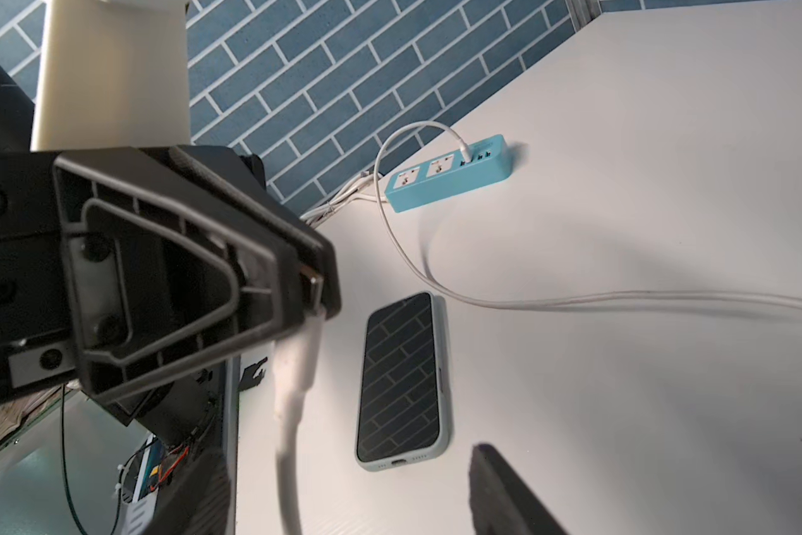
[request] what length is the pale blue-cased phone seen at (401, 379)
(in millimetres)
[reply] Approximately 141 millimetres
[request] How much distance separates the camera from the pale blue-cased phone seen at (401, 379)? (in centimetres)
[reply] Approximately 34.2 centimetres
